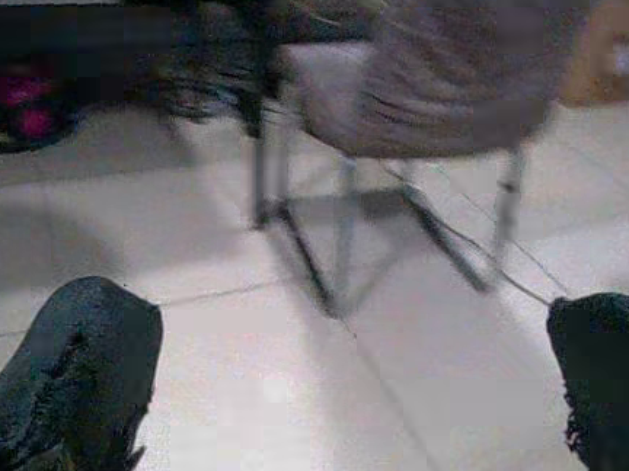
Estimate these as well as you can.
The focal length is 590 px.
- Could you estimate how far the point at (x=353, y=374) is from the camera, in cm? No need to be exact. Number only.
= 109
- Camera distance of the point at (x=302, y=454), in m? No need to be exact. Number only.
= 0.95
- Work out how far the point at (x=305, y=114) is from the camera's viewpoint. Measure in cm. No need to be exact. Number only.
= 117
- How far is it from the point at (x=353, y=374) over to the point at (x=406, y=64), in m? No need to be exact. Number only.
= 0.56
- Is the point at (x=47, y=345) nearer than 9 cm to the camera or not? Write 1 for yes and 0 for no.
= 1
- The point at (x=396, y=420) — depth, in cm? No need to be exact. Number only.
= 102
